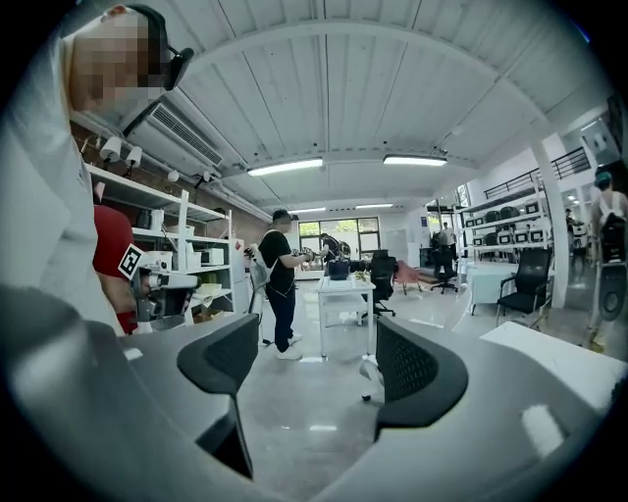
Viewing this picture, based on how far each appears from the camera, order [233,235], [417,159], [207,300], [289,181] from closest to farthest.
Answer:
[207,300] < [417,159] < [233,235] < [289,181]

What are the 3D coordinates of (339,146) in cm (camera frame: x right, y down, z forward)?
(41.2, -168.1, 223.5)

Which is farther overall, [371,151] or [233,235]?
[233,235]

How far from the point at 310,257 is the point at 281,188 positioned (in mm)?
2900

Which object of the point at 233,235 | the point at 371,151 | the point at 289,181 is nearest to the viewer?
the point at 371,151

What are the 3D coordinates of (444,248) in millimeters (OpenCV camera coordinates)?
(3018, 82, 2782)

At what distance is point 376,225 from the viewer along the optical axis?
187.17 inches

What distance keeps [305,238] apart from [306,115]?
3.68 metres

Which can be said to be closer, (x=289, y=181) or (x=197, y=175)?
(x=197, y=175)

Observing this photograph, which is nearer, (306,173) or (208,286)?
(208,286)

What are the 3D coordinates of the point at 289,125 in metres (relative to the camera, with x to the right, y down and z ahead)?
(-0.346, -1.673, 1.713)

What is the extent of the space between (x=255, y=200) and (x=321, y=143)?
298.7 centimetres

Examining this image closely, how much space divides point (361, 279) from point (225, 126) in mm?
2671

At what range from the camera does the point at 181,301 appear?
239 millimetres

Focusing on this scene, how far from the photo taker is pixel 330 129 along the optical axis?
6.061 ft

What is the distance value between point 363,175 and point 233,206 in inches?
133.18

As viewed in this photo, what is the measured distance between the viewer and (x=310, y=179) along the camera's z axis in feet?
11.14

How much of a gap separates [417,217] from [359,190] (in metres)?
2.66

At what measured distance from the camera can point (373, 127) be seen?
5.806 ft

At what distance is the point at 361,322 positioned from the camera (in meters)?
2.07

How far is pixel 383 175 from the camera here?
3239 millimetres

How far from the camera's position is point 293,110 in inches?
57.73

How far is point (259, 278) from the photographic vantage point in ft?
4.33
